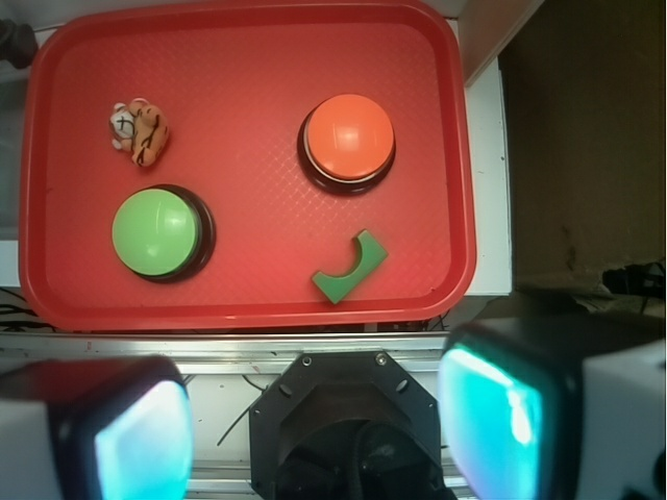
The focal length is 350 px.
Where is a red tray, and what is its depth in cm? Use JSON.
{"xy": [250, 52], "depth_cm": 31.4}
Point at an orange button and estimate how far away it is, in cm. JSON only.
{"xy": [349, 139], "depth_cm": 28.2}
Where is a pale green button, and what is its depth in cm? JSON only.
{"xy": [158, 231], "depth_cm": 27.2}
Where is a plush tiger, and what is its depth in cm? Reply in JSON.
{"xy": [141, 129], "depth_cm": 28.1}
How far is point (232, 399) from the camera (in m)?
0.301
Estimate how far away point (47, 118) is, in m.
0.301
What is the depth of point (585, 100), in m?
0.266
